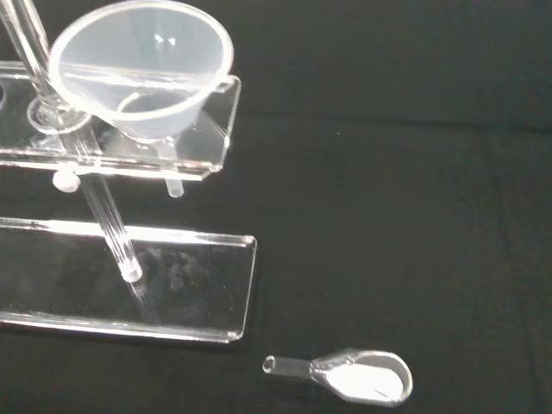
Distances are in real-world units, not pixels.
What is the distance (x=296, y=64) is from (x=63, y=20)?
1.036 ft

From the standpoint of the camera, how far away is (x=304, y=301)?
0.434 m

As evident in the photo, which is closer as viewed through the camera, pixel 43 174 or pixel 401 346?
pixel 401 346

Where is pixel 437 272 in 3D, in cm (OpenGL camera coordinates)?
(13.6, -5.5, -45.2)

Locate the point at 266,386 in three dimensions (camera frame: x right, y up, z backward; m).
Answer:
(-0.008, -0.132, -0.390)

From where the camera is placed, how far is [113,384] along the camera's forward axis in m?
0.392

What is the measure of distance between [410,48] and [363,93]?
10.8 cm

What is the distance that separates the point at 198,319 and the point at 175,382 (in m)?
0.052

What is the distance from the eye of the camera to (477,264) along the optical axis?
457mm

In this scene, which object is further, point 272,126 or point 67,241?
point 272,126

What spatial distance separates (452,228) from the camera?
48.1 cm

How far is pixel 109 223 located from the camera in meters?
0.382

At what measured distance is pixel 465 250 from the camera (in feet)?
1.530

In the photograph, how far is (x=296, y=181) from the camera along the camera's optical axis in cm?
51.8

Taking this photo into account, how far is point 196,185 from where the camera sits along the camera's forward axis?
0.515m

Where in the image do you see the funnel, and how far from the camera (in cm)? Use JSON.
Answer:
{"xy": [142, 73], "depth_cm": 30.2}

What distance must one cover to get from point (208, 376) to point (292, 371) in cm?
6.3

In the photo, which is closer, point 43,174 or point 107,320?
point 107,320
